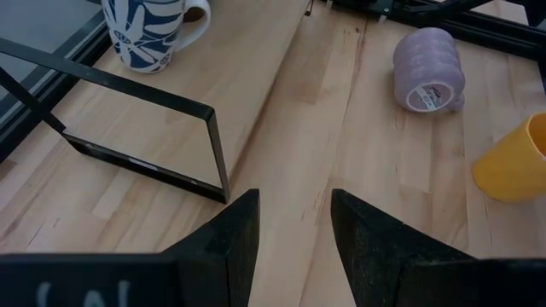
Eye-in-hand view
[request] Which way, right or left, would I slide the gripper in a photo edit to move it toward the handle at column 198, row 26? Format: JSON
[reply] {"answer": "left"}
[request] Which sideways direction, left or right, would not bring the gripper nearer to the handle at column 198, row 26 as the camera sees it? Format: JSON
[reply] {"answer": "right"}
